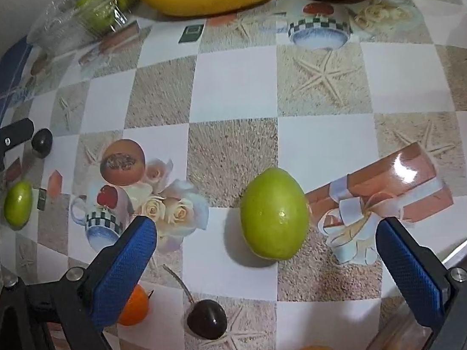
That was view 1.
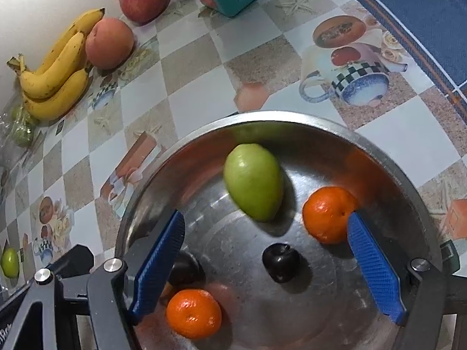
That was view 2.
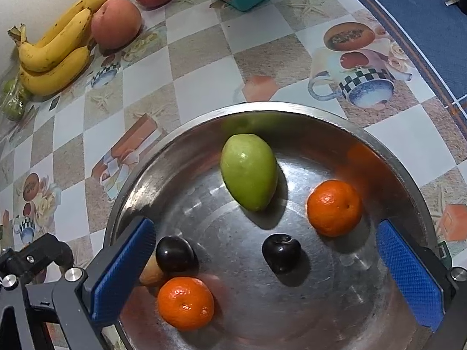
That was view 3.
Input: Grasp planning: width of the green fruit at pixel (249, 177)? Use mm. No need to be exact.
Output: I'd say 38 millimetres.
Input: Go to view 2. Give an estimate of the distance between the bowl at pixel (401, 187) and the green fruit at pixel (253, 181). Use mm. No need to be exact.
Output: I get 93 millimetres.
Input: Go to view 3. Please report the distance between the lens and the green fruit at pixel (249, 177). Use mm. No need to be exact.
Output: Approximately 168 millimetres.
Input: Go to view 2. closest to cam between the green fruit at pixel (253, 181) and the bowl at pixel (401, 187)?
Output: Looks like the bowl.
